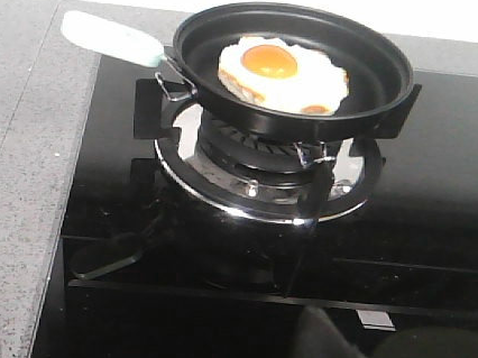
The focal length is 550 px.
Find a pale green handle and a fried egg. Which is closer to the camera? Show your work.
Pale green handle: at (92, 33), depth ≈ 32.2 cm
Fried egg: at (276, 75), depth ≈ 38.4 cm
Depths: 32.2 < 38.4
Closer to the camera: pale green handle
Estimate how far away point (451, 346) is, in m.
0.32
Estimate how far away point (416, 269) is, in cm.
36.4
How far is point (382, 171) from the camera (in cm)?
43.9
